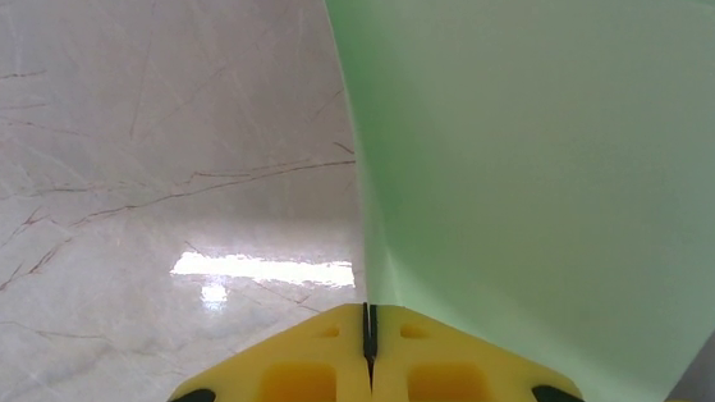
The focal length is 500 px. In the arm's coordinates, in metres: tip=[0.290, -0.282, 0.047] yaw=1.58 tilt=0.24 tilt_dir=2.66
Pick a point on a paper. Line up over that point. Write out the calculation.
Paper: pixel (541, 154)
Spot straight below the gripper: (356, 261)
Gap right in the picture ≈ 0.042 m
Gap up in the picture ≈ 0.026 m
Picture right, in the arm's axes = (cos(yaw), sin(yaw)) = (cos(1.58), sin(1.58)) = (-0.009, 1.000)
Picture up, in the arm's axes = (-sin(yaw), cos(yaw)) = (-1.000, -0.009)
Move = gap right × picture right + gap up × picture up = 0.042 × (-0.009, 1.000) + 0.026 × (-1.000, -0.009) = (-0.026, 0.042) m
Goal = tip + move = (0.290, -0.282) + (-0.026, 0.042) = (0.264, -0.240) m
Distance to move = √((-0.026)² + 0.042²) = 0.049 m
Lined up before the move (within 0.02 m)? 0.049 ≥ 0.02, so no
